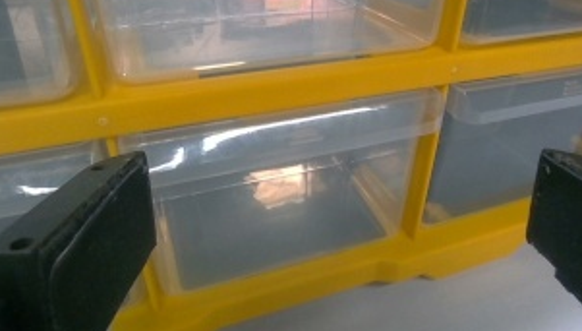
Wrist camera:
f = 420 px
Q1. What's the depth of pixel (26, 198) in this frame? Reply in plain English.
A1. The distance between the lens and pixel (26, 198) is 12.0 cm.

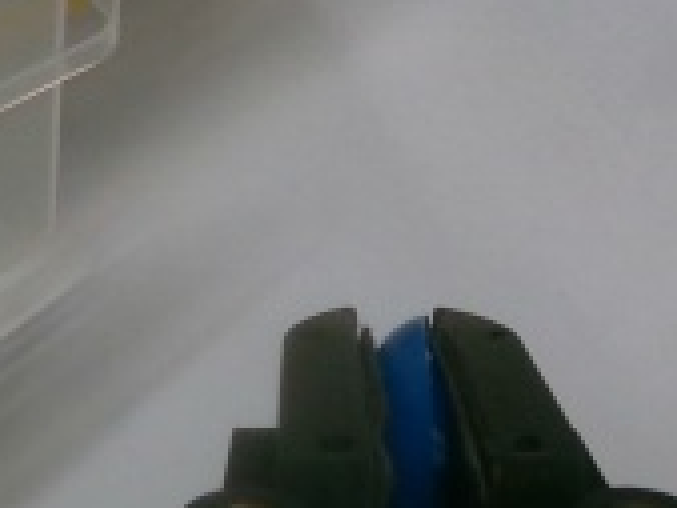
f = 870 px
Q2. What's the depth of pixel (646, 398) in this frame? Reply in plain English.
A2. The distance between the lens and pixel (646, 398) is 23.6 cm.

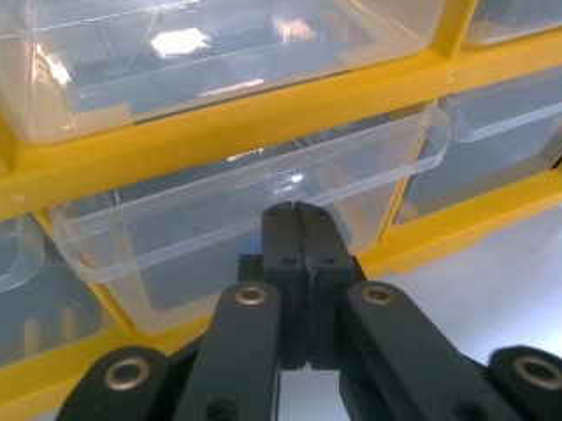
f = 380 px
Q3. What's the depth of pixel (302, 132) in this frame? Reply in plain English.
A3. The distance between the lens and pixel (302, 132) is 10.8 cm.

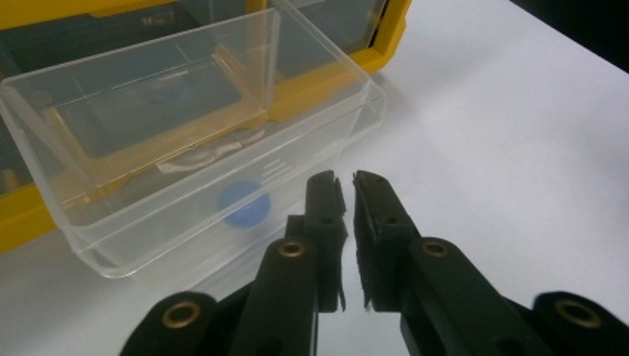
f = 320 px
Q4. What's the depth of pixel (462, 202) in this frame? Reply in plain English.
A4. The distance between the lens and pixel (462, 202) is 23.9 cm.

